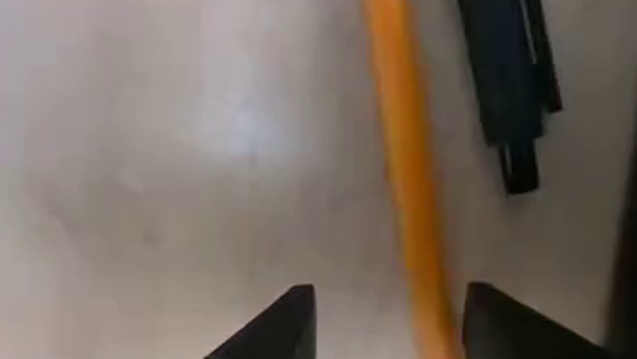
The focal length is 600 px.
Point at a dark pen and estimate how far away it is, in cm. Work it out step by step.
Pixel: (498, 37)
Edges: (467, 43), (544, 28)
Size in the image = sqrt((544 - 467)^2 + (43 - 28)^2) = 78 px
Actual size ≈ 1.4 cm
Depth = focal length * actual size / size in the image = 600 * 1.4 / 78 = 10.8 cm
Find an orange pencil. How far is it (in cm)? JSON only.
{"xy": [392, 145], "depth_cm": 10.9}
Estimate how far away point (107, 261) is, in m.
0.119
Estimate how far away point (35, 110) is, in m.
0.112
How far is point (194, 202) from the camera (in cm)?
11.6
